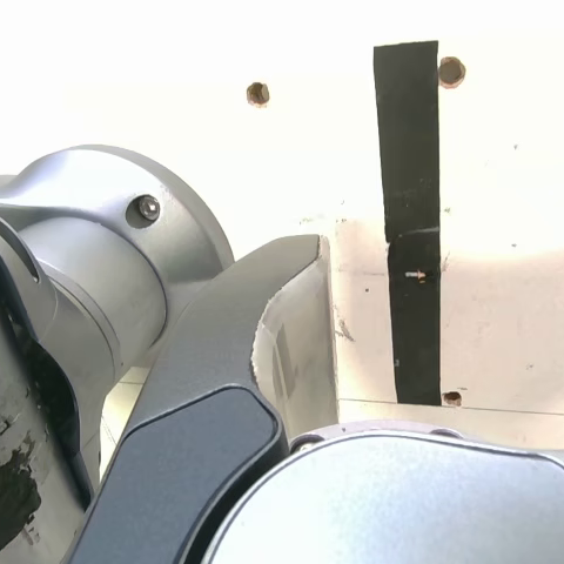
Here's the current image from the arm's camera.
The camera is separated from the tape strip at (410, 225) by 17.0 centimeters.
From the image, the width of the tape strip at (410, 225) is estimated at 2.0 centimeters.
